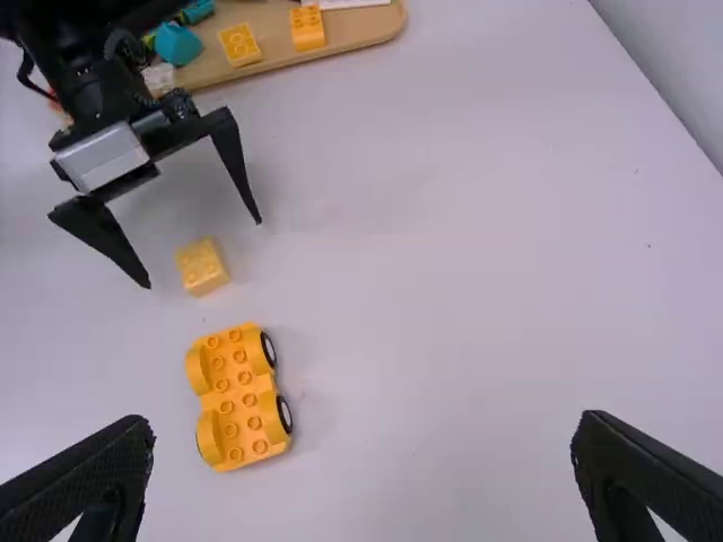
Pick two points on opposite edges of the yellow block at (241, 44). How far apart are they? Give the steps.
True span ~ 3.2 cm
Endpoints: (225, 51), (254, 40)
Span in the image = sqrt((254 - 225)**2 + (51 - 40)**2) = 31 px
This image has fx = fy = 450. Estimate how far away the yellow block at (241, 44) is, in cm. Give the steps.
Distance = focal length * true span / span in the image = 450 * 3.2 / 31 = 46.5 cm
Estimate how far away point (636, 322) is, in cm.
32.2
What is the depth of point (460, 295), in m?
0.341
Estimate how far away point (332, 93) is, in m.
0.433
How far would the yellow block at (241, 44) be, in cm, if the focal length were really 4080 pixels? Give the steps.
Distance = focal length * true span / span in the image = 4080 * 3.2 / 31 = 421.2 cm
